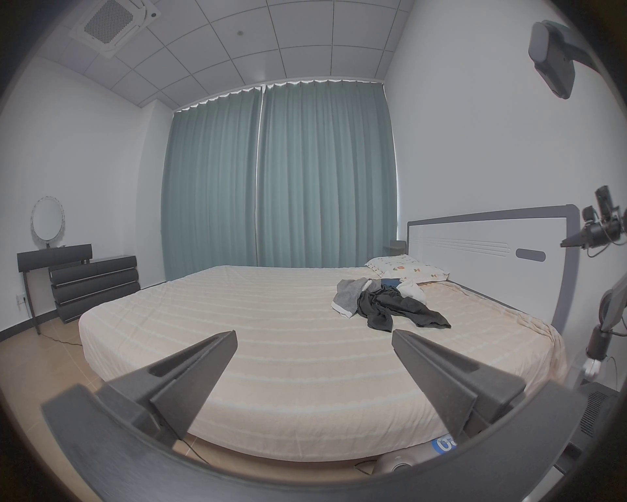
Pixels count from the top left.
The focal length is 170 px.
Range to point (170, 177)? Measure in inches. 77.9 in.
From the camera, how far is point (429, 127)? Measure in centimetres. 102.1 cm.
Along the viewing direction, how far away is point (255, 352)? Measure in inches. 17.1 in.
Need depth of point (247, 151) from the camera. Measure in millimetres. 1893 mm.
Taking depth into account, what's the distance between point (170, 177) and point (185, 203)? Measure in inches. 21.6 in.
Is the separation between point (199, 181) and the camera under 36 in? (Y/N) N.
